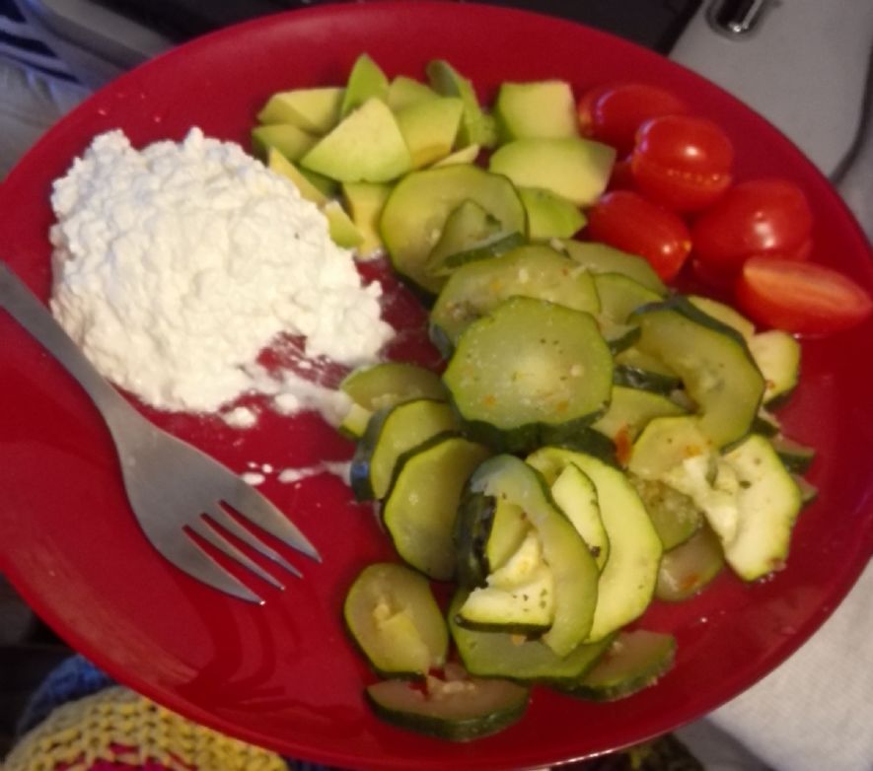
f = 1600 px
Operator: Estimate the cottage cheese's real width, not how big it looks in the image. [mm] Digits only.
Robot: 73
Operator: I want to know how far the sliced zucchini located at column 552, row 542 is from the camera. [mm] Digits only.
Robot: 390
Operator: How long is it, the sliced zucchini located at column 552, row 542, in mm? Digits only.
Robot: 47
